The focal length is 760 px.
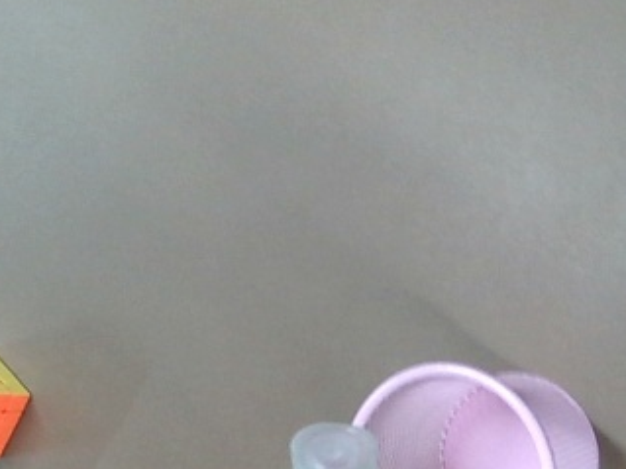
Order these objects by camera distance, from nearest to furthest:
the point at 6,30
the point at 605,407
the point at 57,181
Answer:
1. the point at 605,407
2. the point at 57,181
3. the point at 6,30

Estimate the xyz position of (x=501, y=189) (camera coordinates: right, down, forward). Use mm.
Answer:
(96, -23, 386)

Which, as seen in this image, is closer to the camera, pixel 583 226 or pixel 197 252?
pixel 583 226

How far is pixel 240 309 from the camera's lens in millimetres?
465

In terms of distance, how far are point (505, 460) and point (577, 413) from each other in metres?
0.044

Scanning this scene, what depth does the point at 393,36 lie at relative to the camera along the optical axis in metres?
0.435

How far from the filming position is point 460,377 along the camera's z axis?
0.290 m

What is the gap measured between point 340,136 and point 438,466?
193 millimetres

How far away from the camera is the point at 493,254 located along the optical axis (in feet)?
1.256

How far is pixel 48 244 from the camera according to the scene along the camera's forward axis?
1.866ft

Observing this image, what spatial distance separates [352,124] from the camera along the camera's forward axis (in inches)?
17.37

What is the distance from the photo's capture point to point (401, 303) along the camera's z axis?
40.7cm

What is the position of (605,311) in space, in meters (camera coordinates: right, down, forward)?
(0.138, 0.036, 0.347)

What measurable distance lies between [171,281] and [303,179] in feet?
0.375

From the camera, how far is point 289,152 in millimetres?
463

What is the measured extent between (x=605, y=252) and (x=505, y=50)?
0.390ft

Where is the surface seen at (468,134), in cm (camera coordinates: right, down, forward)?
(8.2, -5.2, 40.1)

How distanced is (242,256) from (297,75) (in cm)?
11.2

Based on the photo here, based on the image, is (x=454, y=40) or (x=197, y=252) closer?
(x=454, y=40)

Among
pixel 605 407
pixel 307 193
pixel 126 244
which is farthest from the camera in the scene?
pixel 126 244

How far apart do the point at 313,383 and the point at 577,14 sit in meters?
0.239

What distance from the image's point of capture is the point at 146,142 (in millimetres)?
529
